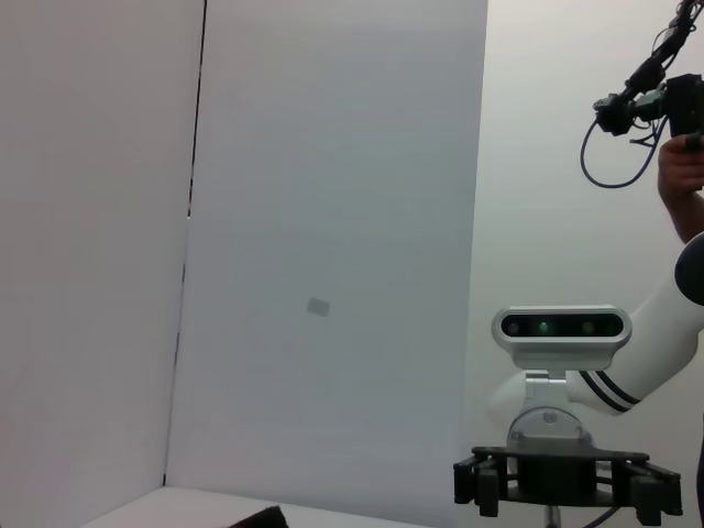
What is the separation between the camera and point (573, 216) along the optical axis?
1995 millimetres

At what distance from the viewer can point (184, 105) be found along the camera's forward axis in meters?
0.930

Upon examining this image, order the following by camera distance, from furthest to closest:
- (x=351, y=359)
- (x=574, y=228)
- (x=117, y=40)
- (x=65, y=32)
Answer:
(x=574, y=228) > (x=351, y=359) > (x=117, y=40) > (x=65, y=32)

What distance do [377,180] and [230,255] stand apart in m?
0.231

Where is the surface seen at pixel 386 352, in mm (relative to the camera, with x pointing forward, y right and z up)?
(898, 56, -115)

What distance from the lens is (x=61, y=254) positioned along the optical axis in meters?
0.700

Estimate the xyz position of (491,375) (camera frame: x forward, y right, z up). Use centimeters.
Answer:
(204.0, 44.4, -33.0)

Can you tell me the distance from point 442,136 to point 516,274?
1.189m

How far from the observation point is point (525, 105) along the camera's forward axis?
2.034 m

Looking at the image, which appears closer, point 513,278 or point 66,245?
point 66,245

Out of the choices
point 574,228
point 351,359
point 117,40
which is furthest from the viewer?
point 574,228

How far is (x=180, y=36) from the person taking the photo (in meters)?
0.909

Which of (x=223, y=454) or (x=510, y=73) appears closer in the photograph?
(x=223, y=454)

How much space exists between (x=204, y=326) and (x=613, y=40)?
162.1cm

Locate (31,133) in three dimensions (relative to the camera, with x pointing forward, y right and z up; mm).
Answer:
(645, -298, 127)

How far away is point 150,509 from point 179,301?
0.275 metres

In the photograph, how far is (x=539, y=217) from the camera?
2009mm

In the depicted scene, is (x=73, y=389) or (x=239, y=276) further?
(x=239, y=276)

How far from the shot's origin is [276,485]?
90.8 centimetres

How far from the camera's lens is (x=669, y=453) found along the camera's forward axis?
1.953m

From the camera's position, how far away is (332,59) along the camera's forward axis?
0.938m

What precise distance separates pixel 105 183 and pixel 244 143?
0.788ft

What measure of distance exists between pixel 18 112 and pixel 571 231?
5.509 feet
